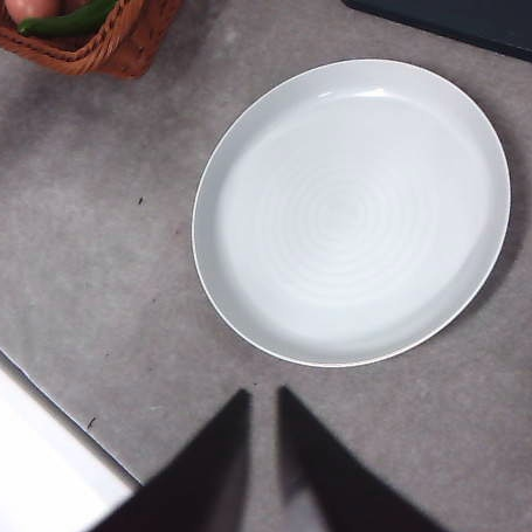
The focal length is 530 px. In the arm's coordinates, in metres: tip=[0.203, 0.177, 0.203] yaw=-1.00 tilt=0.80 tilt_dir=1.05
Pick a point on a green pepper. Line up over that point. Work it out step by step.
Green pepper: at (84, 20)
Spot straight below the gripper: (408, 434)
Offset right in the picture ≈ -0.203 m
Offset up in the picture ≈ 0.297 m
Picture right, in the arm's axes = (cos(yaw), sin(yaw)) = (cos(-1.00), sin(-1.00)) = (0.540, -0.841)
Picture up, in the arm's axes = (-sin(yaw), cos(yaw)) = (0.841, 0.540)
Move = offset right × picture right + offset up × picture up = -0.203 × (0.540, -0.841) + 0.297 × (0.841, 0.540) = (0.140, 0.331) m
Goal = tip + move = (0.203, 0.177) + (0.140, 0.331) = (0.343, 0.508) m
Length of the move = √(0.140² + 0.331²) = 0.359 m
Lined up before the move (within 0.02 m)? 0.359 ≥ 0.02, so no
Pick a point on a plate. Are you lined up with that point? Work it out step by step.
Plate: at (352, 209)
Spot straight below the gripper: (408, 434)
Offset right in the picture ≈ -0.021 m
Offset up in the picture ≈ 0.129 m
Picture right, in the arm's axes = (cos(yaw), sin(yaw)) = (cos(-1.00), sin(-1.00)) = (0.540, -0.841)
Picture up, in the arm's axes = (-sin(yaw), cos(yaw)) = (0.841, 0.540)
Move = offset right × picture right + offset up × picture up = -0.021 × (0.540, -0.841) + 0.129 × (0.841, 0.540) = (0.097, 0.087) m
Goal = tip + move = (0.203, 0.177) + (0.097, 0.087) = (0.300, 0.264) m
Length of the move = √(0.097² + 0.087²) = 0.130 m
Lined up (within 0.02 m)? 0.130 ≥ 0.02, so no
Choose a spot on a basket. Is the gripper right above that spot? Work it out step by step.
Basket: at (121, 49)
Spot straight below the gripper: (408, 434)
Offset right in the picture ≈ -0.168 m
Offset up in the picture ≈ 0.261 m
Picture right, in the arm's axes = (cos(yaw), sin(yaw)) = (cos(-1.00), sin(-1.00)) = (0.540, -0.841)
Picture up, in the arm's axes = (-sin(yaw), cos(yaw)) = (0.841, 0.540)
Move = offset right × picture right + offset up × picture up = -0.168 × (0.540, -0.841) + 0.261 × (0.841, 0.540) = (0.129, 0.282) m
Goal = tip + move = (0.203, 0.177) + (0.129, 0.282) = (0.332, 0.459) m
Length of the move = √(0.129² + 0.282²) = 0.310 m
Lined up (within 0.02 m)? 0.310 ≥ 0.02, so no
